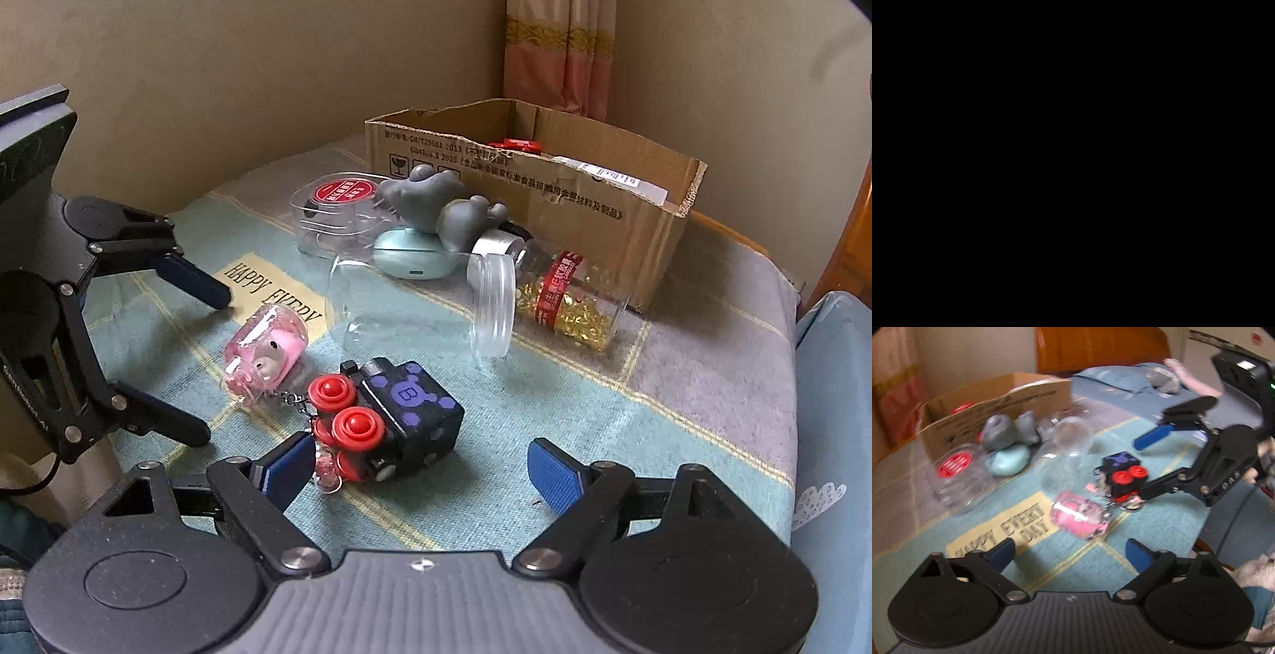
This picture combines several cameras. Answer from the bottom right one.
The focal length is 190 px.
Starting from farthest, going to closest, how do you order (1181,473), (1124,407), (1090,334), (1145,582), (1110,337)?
(1110,337), (1090,334), (1124,407), (1181,473), (1145,582)

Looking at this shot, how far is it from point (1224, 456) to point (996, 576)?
0.583 ft

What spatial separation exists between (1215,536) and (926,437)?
0.856 metres

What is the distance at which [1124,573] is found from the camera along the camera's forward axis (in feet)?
0.462

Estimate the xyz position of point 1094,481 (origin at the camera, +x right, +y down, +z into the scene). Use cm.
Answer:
(2.6, -1.7, 21.7)

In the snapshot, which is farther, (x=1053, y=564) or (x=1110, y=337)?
(x=1110, y=337)

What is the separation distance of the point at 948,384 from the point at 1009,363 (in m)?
0.398

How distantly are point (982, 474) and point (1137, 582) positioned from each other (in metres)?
0.176

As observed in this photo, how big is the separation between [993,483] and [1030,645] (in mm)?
203

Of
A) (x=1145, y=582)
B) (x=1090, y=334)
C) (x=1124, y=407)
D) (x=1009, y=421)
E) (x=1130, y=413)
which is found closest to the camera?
(x=1145, y=582)

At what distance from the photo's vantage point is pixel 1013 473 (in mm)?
216

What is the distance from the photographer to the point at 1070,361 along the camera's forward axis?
96.5 cm

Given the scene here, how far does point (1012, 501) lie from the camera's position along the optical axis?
195 millimetres

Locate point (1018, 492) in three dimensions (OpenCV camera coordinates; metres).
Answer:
(-0.059, -0.004, 0.204)

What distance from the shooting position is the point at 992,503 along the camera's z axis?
0.192 meters

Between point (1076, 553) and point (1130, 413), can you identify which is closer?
point (1076, 553)

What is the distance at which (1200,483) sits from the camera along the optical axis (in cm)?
12.7

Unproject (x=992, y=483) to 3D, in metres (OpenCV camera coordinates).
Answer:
(-0.096, -0.016, 0.213)

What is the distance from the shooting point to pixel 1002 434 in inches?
7.58

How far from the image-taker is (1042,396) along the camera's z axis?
0.259m

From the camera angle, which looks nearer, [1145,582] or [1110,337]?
[1145,582]

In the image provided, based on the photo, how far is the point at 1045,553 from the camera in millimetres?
154

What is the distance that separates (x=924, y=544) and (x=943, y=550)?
30mm
